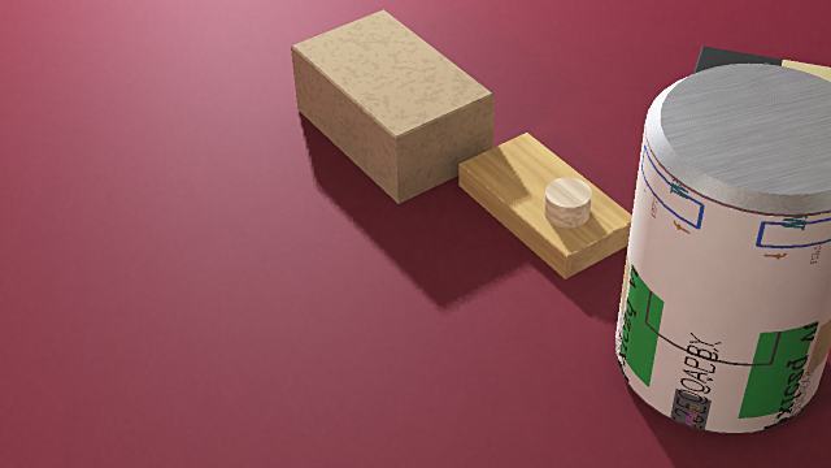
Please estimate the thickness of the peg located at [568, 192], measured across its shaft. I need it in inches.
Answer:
0.7 in
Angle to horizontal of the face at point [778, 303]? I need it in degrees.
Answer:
90 deg
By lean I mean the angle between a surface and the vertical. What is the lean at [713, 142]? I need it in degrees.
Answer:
90 deg
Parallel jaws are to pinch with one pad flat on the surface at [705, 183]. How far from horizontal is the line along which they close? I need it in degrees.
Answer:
46 deg
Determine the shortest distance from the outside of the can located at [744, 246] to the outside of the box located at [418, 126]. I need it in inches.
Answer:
4.1 in
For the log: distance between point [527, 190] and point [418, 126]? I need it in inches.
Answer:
2.1 in
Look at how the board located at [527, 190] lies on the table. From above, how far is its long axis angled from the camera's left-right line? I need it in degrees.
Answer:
55 deg
